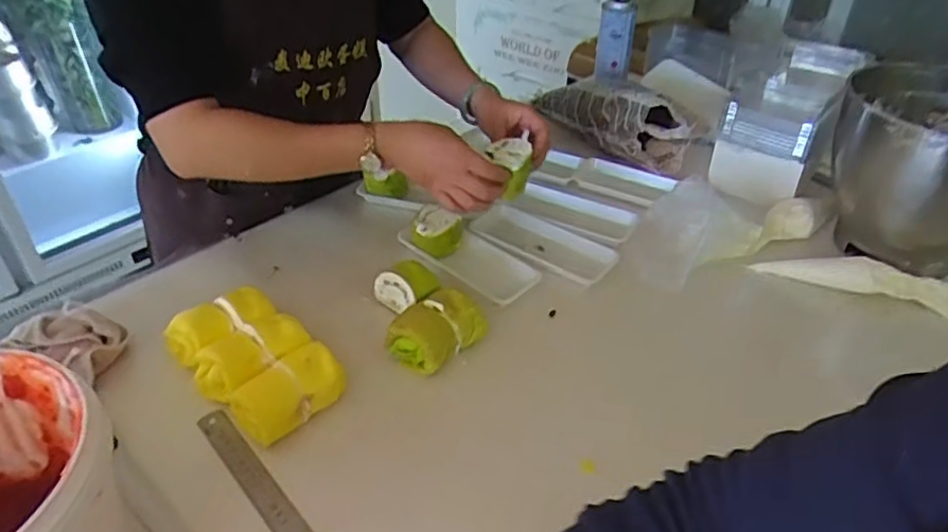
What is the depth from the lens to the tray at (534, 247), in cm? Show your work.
Edges: (478, 217), (609, 271)
Physical span across the view ≈ 18.4 cm
Span in pixels = sqrt((609 - 478)^2 + (271 - 217)^2) = 142 px
Focal length ≈ 660 px
Depth = focal length * physical span / span in pixels = 660 * 18.4 / 142 = 85.5 cm
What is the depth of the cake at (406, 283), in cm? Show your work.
Edges: (377, 300), (428, 269)
Physical span across the view ≈ 7.0 cm
Span in pixels = sqrt((428 - 377)^2 + (300 - 269)^2) = 60 px
Depth = focal length * physical span / span in pixels = 660 * 7.0 / 60 = 77.0 cm
